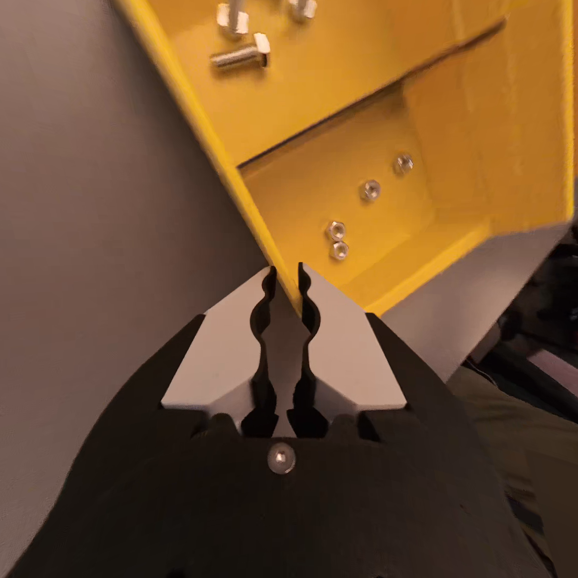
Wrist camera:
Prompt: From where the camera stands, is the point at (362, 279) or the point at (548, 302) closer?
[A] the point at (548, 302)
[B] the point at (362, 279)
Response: [B]

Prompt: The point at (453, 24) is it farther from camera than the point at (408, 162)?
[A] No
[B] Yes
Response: [A]

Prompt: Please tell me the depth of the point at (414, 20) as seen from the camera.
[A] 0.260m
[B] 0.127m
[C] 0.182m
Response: [C]

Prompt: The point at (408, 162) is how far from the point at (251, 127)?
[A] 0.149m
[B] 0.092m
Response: [A]

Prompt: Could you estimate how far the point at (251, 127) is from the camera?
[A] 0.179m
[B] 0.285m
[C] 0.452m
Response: [A]

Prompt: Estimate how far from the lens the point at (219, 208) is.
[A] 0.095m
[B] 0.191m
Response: [B]

